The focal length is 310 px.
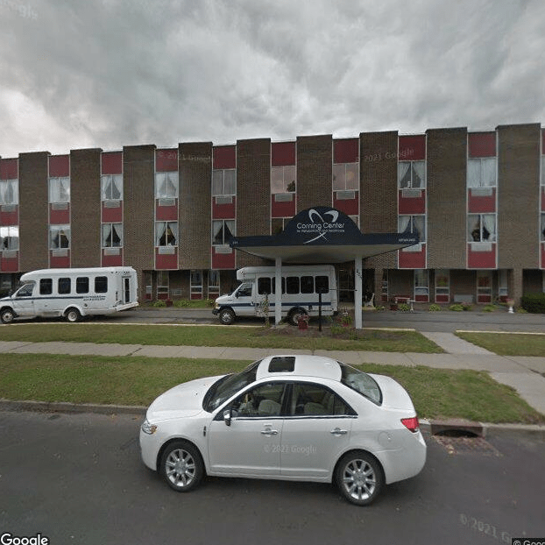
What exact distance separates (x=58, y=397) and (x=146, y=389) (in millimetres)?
1594

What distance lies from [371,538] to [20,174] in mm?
31944

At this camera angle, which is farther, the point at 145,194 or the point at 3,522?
the point at 145,194

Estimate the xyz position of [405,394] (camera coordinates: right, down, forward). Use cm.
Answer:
(171, 157, 398)

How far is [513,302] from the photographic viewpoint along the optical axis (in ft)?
62.9

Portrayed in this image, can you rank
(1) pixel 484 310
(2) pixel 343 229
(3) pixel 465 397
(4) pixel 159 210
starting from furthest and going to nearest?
(4) pixel 159 210, (1) pixel 484 310, (2) pixel 343 229, (3) pixel 465 397

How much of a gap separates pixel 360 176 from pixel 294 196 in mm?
4764

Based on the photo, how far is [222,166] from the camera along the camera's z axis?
907 inches

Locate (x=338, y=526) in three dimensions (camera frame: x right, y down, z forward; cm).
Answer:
(64, 244, 300)

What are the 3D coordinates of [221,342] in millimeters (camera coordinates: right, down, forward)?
(-1633, 2210, 9895)

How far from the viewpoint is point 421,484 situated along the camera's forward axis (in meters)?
3.59

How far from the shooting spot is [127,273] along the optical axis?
16.2m

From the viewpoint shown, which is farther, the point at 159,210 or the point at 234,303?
the point at 159,210

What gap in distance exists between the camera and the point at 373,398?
3656 millimetres

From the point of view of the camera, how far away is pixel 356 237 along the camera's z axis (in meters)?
11.0

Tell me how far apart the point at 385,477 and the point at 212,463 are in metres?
1.90

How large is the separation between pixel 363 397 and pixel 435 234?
20.4 m

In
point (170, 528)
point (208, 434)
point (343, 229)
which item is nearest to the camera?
point (170, 528)

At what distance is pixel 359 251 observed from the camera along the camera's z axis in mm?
12255

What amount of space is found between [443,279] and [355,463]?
21.7 meters

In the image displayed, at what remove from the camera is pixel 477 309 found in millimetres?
19408

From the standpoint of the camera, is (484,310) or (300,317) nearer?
(300,317)

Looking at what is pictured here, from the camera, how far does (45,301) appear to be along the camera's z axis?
50.1ft
